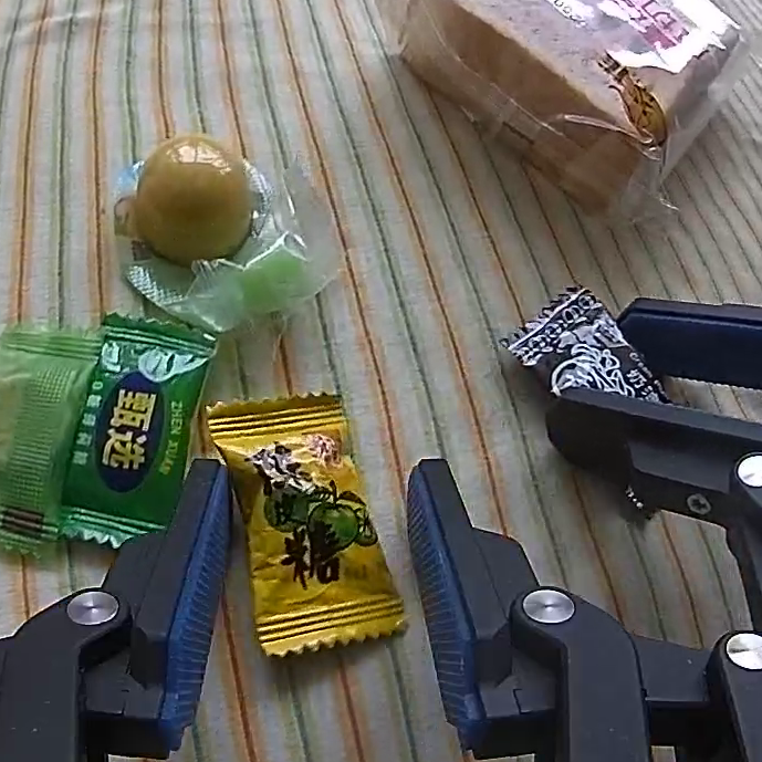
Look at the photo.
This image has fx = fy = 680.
Locate the small yellow candy packet at pixel (323, 590) first; is the green packet at pixel (133, 439) on its left or right side in the image? left
Is the small yellow candy packet at pixel (323, 590) narrow enough to fit in the gripper, which opens to 1 centimeter? no
with the small yellow candy packet at pixel (323, 590) as reference, is the green packet at pixel (133, 439) up or down in the image up
